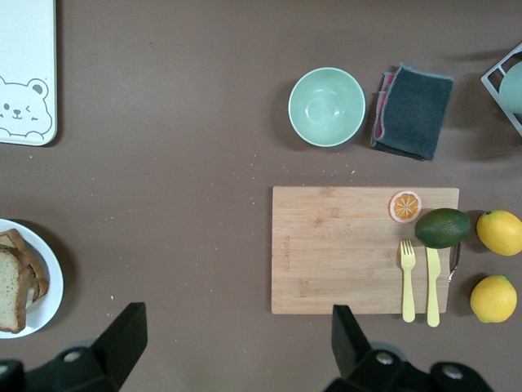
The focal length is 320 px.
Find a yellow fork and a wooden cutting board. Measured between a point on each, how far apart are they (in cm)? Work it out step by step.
Yellow fork: at (406, 248), depth ~ 55.7 cm
Wooden cutting board: at (336, 236), depth ~ 56.0 cm
Difference in the image plane ~ 12.6 cm
Depth difference = 56.0 - 55.7 = 0.3 cm
Straight-line distance = sqrt(difference in the image plane**2 + depth difference**2) = sqrt(12.6**2 + 0.3**2) = 12.6 cm
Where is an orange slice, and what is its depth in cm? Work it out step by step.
Pixel: (404, 204)
Edges: (389, 206), (421, 206)
Span in pixels = 421 - 389 = 32 px
Physical span ~ 5.6 cm
Distance from the camera = focal length * physical span / span in pixels = 320 * 5.6 / 32 = 56.0 cm
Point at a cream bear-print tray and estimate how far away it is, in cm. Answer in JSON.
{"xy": [28, 20], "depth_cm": 51.5}
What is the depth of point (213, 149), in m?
0.55
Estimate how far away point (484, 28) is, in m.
0.52
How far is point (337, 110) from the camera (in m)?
0.52
